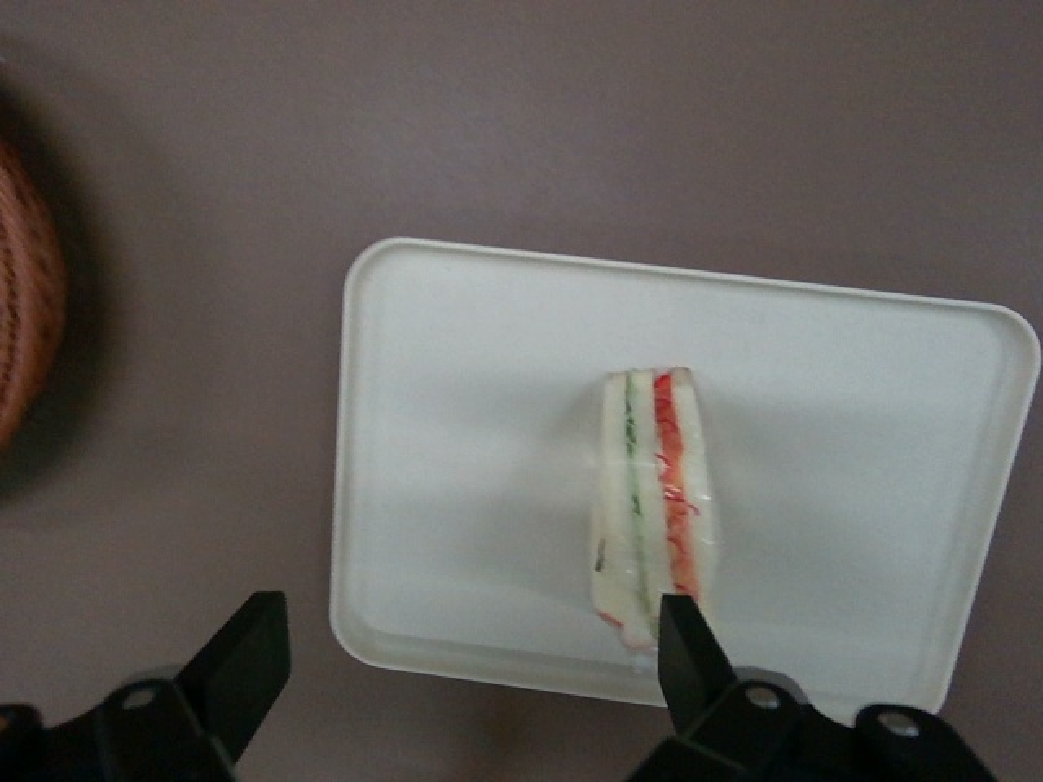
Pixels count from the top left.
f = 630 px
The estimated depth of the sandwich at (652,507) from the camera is 31 cm.
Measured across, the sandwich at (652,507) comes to 6 cm.
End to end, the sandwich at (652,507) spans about 15 cm.
